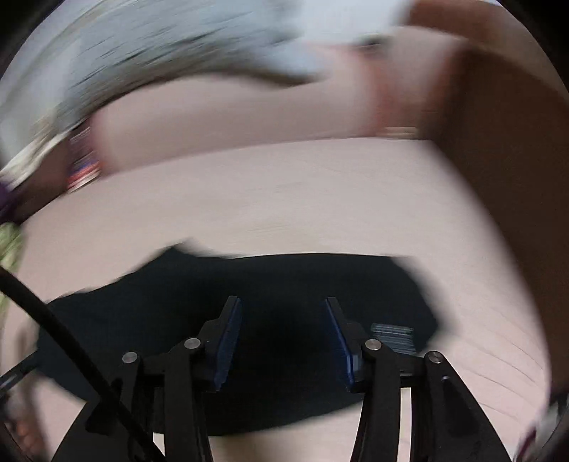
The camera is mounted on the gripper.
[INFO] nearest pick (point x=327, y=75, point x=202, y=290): Point x=202, y=290.
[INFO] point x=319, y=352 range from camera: 188 millimetres.
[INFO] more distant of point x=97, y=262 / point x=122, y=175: Point x=122, y=175.
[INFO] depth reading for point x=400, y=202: 319 millimetres.
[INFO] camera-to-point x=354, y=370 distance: 67 millimetres.
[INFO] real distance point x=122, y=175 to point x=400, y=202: 602 millimetres.
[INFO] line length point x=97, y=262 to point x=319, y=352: 355 millimetres.
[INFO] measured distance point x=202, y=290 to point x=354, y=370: 203 millimetres.
